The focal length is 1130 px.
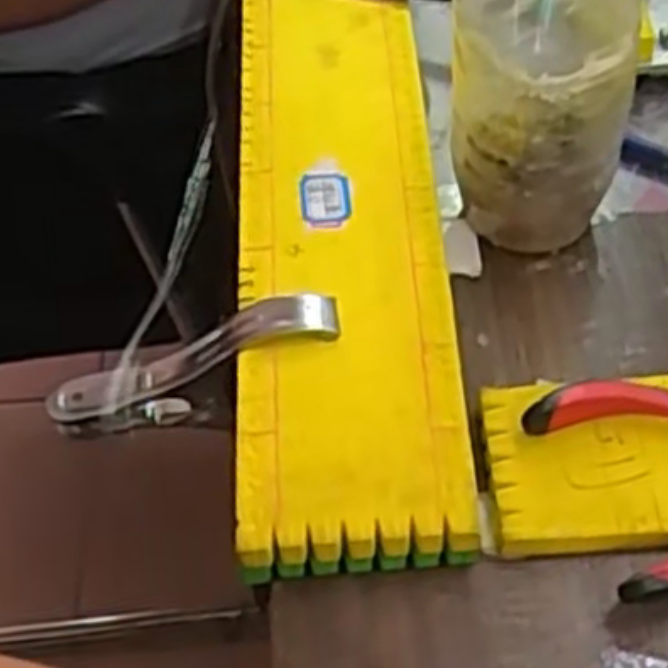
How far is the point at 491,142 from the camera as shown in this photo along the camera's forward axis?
0.45 metres

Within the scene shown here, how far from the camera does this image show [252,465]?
39.3cm

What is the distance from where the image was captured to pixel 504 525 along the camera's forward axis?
1.244ft

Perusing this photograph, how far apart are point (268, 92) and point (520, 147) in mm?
139

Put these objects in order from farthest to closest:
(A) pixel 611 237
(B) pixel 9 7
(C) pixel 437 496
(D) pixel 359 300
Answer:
(B) pixel 9 7 > (A) pixel 611 237 > (D) pixel 359 300 > (C) pixel 437 496

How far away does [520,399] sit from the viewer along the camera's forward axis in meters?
0.41

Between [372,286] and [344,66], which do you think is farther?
[344,66]

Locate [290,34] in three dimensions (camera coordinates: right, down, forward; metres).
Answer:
(-0.020, -0.141, 0.543)

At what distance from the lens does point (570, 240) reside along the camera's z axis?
478 millimetres

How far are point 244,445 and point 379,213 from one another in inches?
4.82

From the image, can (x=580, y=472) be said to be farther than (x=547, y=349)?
No

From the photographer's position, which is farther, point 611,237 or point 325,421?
point 611,237

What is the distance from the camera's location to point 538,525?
0.38 metres

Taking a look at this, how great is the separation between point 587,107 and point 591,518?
15.2cm

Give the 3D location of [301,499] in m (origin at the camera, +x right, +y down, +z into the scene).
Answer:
(-0.010, 0.055, 0.378)

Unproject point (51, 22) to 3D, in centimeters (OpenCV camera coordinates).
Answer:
(-14.6, -16.2, 61.8)

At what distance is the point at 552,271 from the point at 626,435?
0.10 metres

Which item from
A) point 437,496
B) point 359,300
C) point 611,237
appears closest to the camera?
point 437,496

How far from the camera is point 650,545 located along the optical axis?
1.239 ft

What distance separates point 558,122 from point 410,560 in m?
0.17

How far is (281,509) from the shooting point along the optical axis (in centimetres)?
37.6

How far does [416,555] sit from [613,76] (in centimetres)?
18.7

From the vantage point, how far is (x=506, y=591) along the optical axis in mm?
375
